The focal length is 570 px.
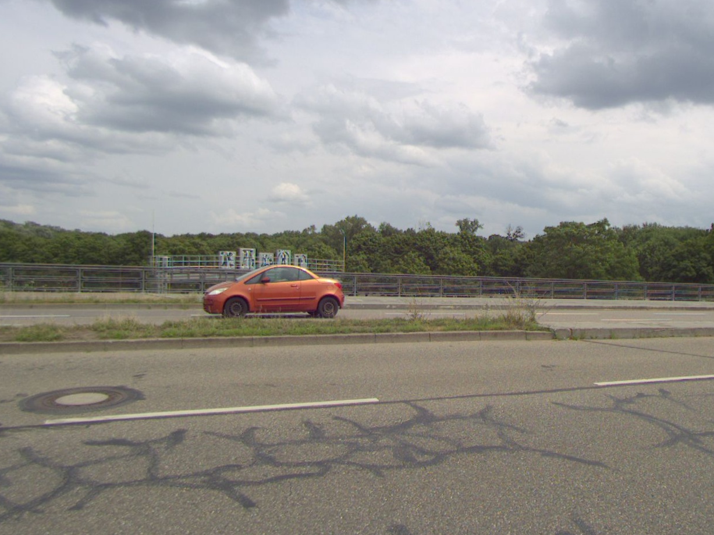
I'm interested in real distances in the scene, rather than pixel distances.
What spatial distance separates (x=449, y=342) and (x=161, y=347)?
4441 millimetres

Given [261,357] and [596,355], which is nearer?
[261,357]

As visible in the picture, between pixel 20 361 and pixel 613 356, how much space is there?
820cm

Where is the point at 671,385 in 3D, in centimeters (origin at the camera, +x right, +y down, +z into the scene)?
(385, 140, 666)

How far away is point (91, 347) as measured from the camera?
27.2ft

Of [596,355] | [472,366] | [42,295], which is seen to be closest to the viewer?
[472,366]

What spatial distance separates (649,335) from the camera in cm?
1119

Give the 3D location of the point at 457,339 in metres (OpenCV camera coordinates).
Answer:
(1.77, 1.21, 9.91)

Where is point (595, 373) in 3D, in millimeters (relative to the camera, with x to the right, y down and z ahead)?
(3174, 1356, 7365)

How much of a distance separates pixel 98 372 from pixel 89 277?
18200mm

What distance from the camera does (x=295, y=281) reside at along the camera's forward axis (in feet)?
52.3

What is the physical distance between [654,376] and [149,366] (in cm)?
642

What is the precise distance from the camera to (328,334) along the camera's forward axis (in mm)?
9375

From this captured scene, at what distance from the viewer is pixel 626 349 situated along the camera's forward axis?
365 inches

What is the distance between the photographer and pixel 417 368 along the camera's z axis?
24.3 feet

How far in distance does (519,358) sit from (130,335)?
5.67m

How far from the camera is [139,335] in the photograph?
867 centimetres

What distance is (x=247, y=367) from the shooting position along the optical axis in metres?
7.37

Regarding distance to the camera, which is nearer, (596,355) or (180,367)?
(180,367)

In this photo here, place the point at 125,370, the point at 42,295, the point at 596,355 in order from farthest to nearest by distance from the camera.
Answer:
the point at 42,295 → the point at 596,355 → the point at 125,370

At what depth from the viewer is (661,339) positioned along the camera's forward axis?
10.6 meters

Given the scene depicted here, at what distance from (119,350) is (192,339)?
3.15ft

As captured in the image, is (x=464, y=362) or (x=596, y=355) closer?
(x=464, y=362)
